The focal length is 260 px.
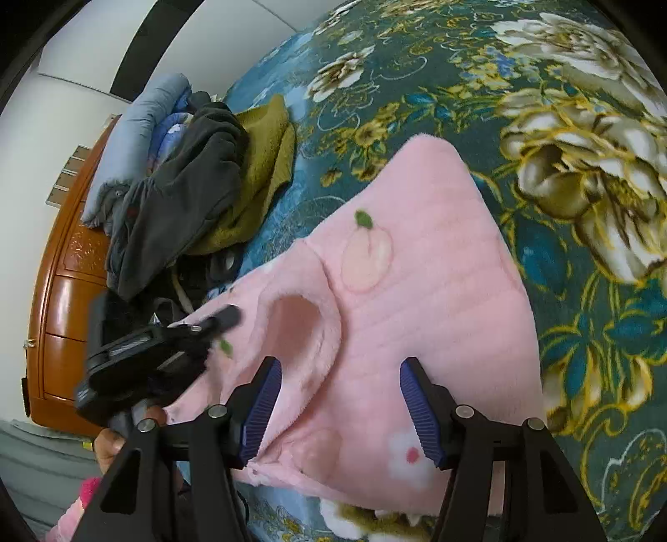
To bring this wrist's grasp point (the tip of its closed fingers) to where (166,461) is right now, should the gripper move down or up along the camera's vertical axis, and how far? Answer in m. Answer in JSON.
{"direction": "down", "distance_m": 0.018}

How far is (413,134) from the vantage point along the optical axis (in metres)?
0.209

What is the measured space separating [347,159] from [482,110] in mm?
157

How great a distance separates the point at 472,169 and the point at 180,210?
1.161 feet

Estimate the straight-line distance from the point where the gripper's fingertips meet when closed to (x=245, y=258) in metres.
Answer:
0.278

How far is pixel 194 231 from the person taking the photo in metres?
0.306

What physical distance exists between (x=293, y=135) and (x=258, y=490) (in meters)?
0.491

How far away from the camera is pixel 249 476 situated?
0.185 meters

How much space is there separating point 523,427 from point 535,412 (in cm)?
3.8

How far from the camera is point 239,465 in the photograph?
6.3 cm

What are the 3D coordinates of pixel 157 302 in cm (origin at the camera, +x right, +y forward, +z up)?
(-31.1, 36.6, -1.7)

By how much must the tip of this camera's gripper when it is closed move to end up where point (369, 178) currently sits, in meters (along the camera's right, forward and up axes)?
(0.030, 0.106, 0.149)

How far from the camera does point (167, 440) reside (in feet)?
0.200

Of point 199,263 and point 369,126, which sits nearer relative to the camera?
point 369,126

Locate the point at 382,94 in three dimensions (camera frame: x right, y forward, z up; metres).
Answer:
(0.055, 0.251, 0.248)

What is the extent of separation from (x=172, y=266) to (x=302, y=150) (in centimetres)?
29.2

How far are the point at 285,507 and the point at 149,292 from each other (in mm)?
388

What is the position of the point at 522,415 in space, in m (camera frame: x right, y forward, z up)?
(0.084, 0.085, -0.056)

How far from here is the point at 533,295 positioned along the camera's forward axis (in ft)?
0.404

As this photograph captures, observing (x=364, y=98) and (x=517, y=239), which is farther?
(x=364, y=98)

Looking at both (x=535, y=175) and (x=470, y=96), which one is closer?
(x=535, y=175)

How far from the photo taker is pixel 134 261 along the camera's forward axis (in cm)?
31.8

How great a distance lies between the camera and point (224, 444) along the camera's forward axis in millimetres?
66

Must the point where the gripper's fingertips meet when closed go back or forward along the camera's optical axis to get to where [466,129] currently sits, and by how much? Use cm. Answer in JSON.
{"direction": "forward", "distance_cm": 4.3}

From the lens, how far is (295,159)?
335mm

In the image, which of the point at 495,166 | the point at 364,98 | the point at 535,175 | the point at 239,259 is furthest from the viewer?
the point at 239,259

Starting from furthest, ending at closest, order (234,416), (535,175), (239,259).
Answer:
(239,259) > (535,175) > (234,416)
